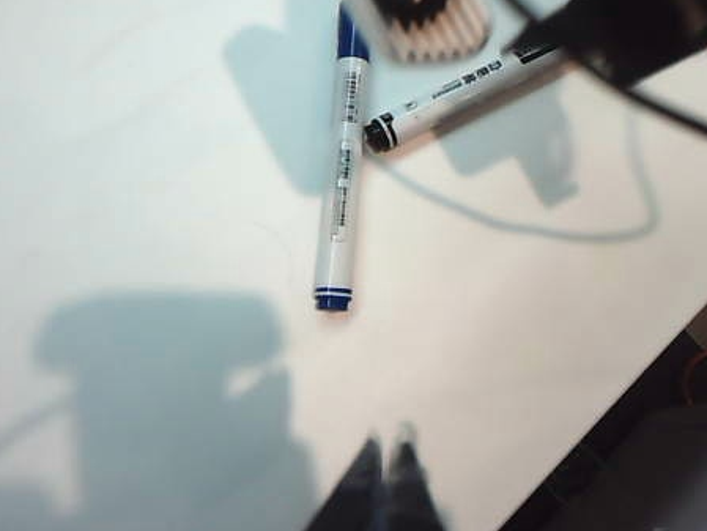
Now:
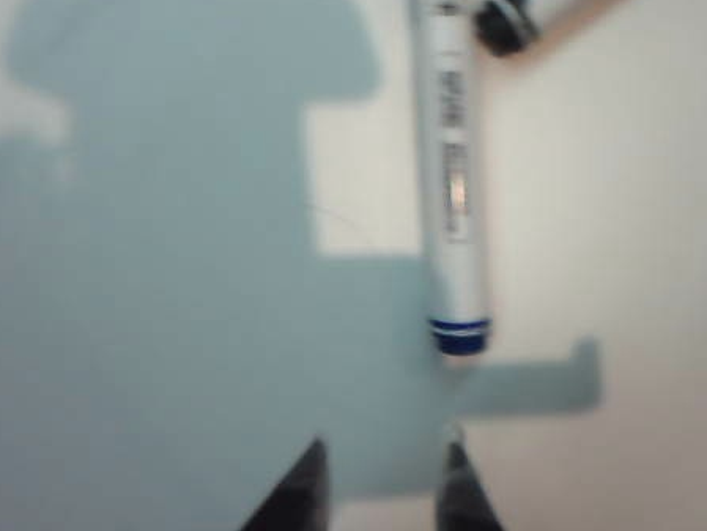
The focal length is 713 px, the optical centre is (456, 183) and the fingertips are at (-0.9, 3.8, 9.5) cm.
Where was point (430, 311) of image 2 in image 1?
[317, 284]
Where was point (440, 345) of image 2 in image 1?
[319, 303]
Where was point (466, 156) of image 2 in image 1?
[348, 194]
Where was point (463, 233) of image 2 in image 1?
[341, 236]
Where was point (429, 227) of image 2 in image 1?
[322, 236]
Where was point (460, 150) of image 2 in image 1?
[345, 190]
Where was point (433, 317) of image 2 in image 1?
[318, 286]
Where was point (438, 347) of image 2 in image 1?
[319, 304]
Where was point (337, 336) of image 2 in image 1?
[258, 299]
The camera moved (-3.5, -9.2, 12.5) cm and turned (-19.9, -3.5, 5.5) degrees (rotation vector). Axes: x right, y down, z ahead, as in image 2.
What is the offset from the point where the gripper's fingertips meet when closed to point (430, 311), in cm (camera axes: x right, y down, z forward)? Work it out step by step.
Same point in image 1: (317, 284)
Lens distortion: small
Corrected for the turn = (317, 284) rotated by (19.9, 3.5, -5.5) degrees = (359, 45)
Shift in y = 45 - 311 = -266 px
Pixels from centre = 45 - 183 = -138 px
Depth = (focal length * move down - pixels from centre * move ahead) / shift = (713 * (-9.2) - (-138) * 12.5) / (-266) = (-6559.6 - (-1725)) / (-266) = -4834.6 / (-266) = 18.2 cm
Right of the camera = (x - centre x) * depth / focal length = (430 - 456) * 18.2 / 713 = -0.7 cm
Down from the camera = (y - centre y) * depth / focal length = (311 - 183) * 18.2 / 713 = 3.3 cm
From the fingertips = (right, down, depth) - fingertips = (-0.7, 3.3, 18.2) - (-0.9, 3.8, 9.5) = (0.2, -0.5, 8.7) cm
If I closed now, would that point be between the fingertips? no
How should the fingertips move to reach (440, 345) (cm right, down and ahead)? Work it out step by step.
Same point in image 1: (319, 303)
Lens distortion: small
Corrected for the turn = (319, 303) rotated by (19.9, 3.5, -5.5) degrees = (364, 64)
Shift in y = 64 - 345 = -281 px
Pixels from centre = 64 - 183 = -119 px
Depth = (focal length * move down - pixels from centre * move ahead) / shift = (713 * (-9.2) - (-119) * 12.5) / (-281) = (-6559.6 - (-1487.5)) / (-281) = -5072.1 / (-281) = 18.1 cm
Right of the camera = (x - centre x) * depth / focal length = (440 - 456) * 18.1 / 713 = -0.4 cm
Down from the camera = (y - centre y) * depth / focal length = (345 - 183) * 18.1 / 713 = 4.1 cm
From the fingertips = (right, down, depth) - fingertips = (-0.4, 4.1, 18.1) - (-0.9, 3.8, 9.5) = (0.5, 0.3, 8.6) cm
If I closed now, would that point be between the fingertips? no
